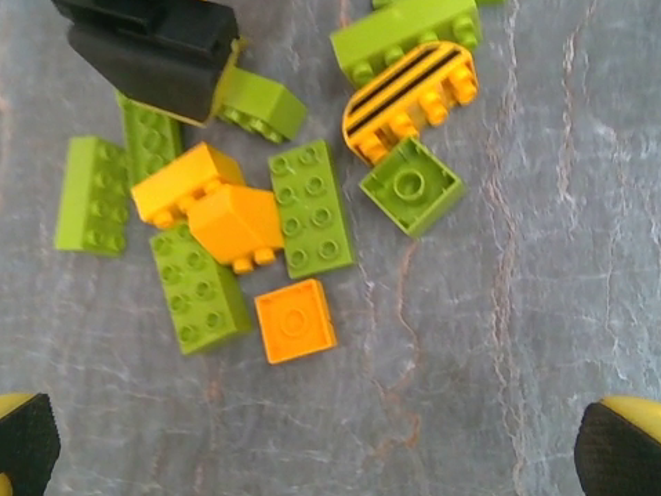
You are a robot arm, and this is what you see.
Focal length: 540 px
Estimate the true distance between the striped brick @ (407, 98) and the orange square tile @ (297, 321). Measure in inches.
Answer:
4 in
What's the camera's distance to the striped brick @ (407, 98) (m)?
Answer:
0.23 m
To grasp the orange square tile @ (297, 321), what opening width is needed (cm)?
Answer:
3 cm
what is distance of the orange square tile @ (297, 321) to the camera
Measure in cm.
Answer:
25 cm
